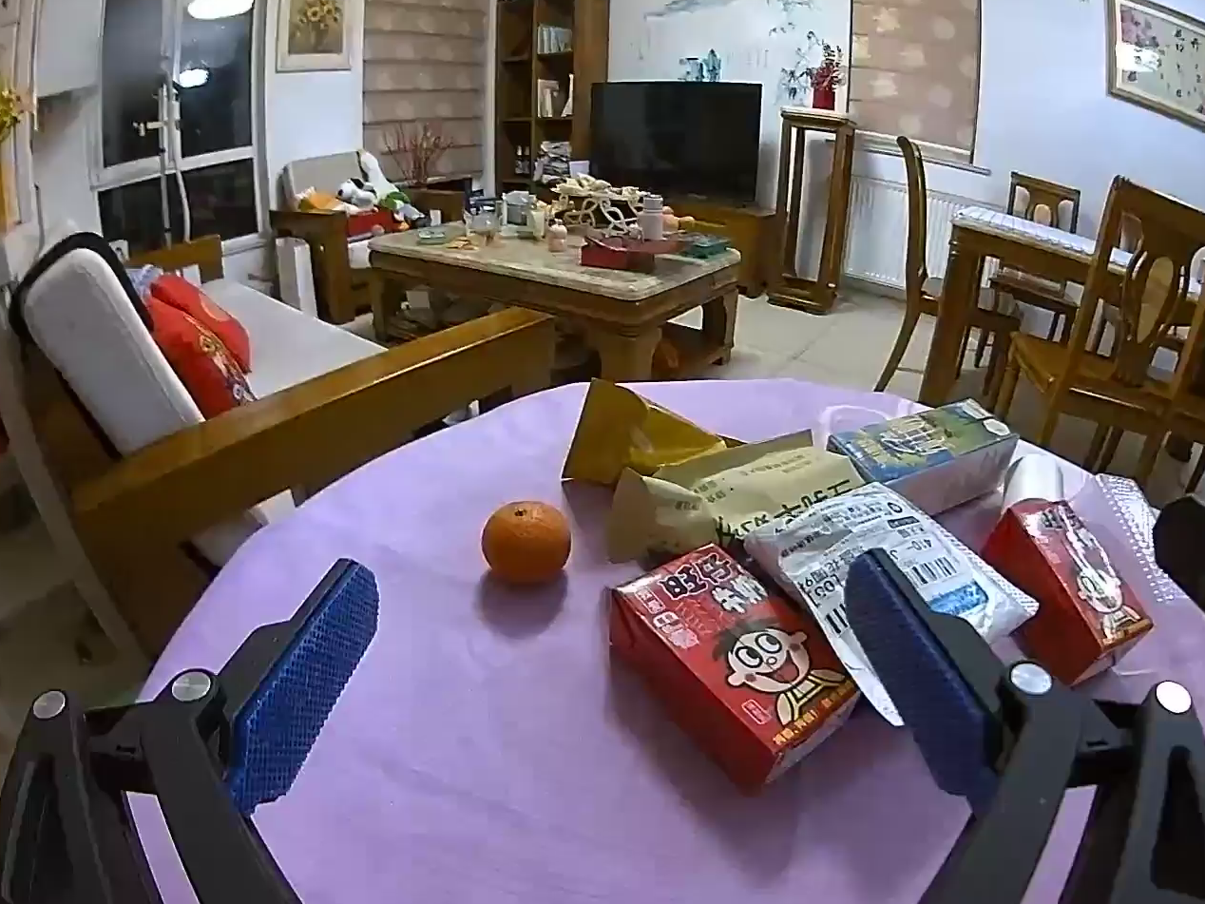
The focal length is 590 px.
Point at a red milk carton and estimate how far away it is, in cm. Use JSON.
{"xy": [735, 665], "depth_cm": 17.3}
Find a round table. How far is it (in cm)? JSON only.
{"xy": [454, 809], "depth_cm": 15.0}
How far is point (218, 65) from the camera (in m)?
2.322
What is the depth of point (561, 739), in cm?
17.8
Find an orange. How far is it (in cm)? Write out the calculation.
Pixel: (526, 542)
Opposite edges: (480, 544), (571, 544)
Apparent size = 571 − 480 = 91 px
True size ≈ 4.0 cm
Depth = focal length × true size ÷ apparent size = 590 × 4.0 ÷ 91 = 25.9 cm
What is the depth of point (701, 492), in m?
0.253
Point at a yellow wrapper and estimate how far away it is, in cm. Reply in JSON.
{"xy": [634, 433], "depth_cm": 28.8}
